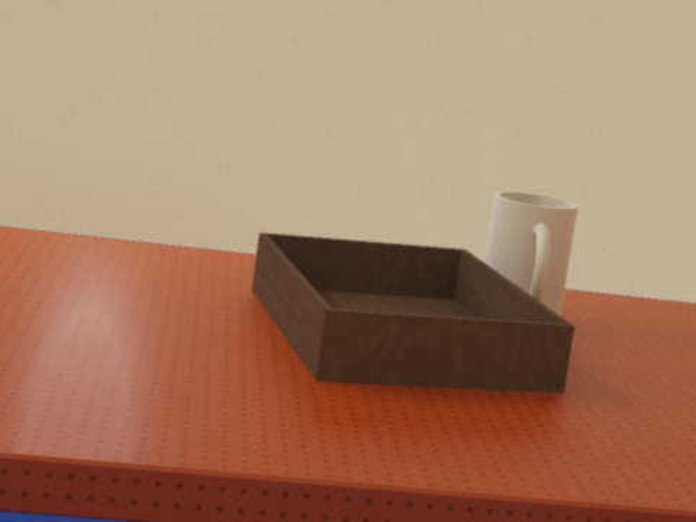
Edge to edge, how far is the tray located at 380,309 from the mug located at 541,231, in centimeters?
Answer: 0.7
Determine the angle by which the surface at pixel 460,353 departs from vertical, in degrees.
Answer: 0
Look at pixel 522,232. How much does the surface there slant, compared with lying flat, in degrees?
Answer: 90
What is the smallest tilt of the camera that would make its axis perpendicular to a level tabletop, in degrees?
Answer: 78
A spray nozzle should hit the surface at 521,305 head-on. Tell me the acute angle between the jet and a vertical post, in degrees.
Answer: 89
